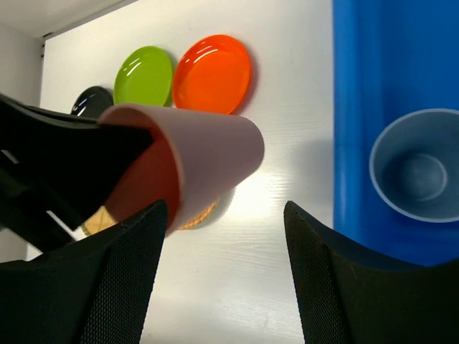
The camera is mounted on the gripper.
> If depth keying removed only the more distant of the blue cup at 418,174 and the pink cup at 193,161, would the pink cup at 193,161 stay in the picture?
yes
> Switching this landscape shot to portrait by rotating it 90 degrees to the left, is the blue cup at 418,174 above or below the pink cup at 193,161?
above
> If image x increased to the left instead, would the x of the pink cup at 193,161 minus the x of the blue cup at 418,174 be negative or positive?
positive
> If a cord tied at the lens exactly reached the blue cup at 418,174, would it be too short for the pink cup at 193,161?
no
